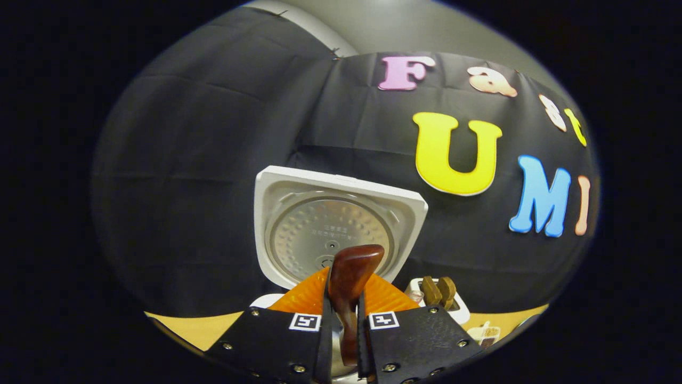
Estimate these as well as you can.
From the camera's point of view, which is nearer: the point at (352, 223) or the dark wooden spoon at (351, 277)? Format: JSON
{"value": "dark wooden spoon at (351, 277)"}

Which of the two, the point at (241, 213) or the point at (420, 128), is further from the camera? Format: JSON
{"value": "point at (241, 213)"}

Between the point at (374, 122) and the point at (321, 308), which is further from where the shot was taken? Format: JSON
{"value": "point at (374, 122)"}

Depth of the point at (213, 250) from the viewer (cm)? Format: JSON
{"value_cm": 61.5}

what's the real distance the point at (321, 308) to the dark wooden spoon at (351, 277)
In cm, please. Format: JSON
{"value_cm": 2.9}

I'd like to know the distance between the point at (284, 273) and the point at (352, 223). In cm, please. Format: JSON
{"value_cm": 13.6}

